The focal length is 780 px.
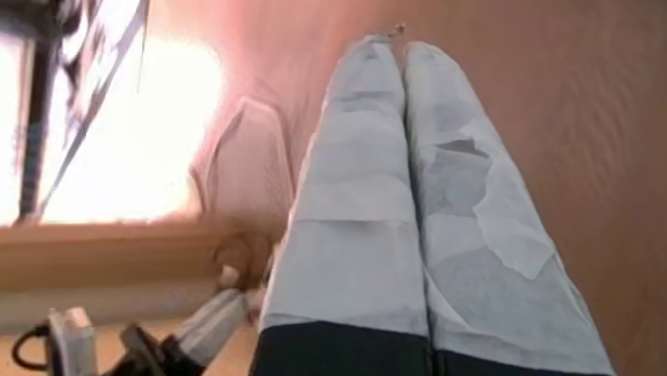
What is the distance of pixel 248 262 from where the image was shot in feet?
5.838

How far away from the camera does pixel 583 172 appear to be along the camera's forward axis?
1.015 m

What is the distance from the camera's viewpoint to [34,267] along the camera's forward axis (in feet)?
5.139

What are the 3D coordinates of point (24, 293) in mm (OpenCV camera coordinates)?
(-607, 204, 1554)

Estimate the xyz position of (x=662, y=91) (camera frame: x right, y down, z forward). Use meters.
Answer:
(0.381, -0.112, 0.907)

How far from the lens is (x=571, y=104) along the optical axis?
102.7cm

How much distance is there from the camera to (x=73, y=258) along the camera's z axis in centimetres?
160.3

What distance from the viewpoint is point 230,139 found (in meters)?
2.080

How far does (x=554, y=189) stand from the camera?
105.8cm

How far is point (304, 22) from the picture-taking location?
5.528 feet

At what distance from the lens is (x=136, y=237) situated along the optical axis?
1.685 meters
